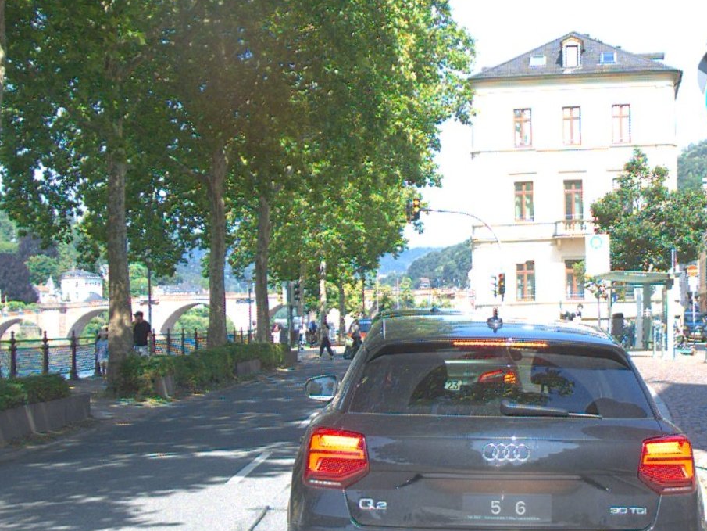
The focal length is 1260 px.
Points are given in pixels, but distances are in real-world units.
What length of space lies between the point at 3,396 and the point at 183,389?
1197 cm

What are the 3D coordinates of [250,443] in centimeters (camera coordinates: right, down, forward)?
(-126, 209, 1561)

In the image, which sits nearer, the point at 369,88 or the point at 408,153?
the point at 369,88

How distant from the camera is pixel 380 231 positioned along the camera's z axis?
255 ft

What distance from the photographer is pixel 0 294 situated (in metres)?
19.2

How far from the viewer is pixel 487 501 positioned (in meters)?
4.89

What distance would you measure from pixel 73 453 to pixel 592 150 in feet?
180

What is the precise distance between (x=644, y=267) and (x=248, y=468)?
106 ft

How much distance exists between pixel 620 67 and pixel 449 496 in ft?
215

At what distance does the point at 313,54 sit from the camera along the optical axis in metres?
34.5

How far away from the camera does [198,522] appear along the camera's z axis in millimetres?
9370

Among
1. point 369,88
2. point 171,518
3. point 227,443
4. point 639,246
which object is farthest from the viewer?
point 639,246

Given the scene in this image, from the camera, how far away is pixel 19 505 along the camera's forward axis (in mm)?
11320

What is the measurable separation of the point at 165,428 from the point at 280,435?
369cm

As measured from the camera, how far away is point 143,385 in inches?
1063

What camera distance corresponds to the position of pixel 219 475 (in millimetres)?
12475

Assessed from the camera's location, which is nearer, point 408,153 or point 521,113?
point 408,153

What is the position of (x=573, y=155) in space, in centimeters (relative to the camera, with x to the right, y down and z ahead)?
(1196, -574, 6827)

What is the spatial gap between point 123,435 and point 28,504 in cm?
744

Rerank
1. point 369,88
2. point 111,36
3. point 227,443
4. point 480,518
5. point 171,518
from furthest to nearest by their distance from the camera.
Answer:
point 369,88 > point 111,36 > point 227,443 > point 171,518 > point 480,518

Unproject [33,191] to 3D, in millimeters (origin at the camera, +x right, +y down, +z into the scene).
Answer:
(-9358, -2050, 38212)

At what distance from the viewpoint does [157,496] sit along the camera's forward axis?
1112 centimetres

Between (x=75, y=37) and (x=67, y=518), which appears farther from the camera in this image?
(x=75, y=37)
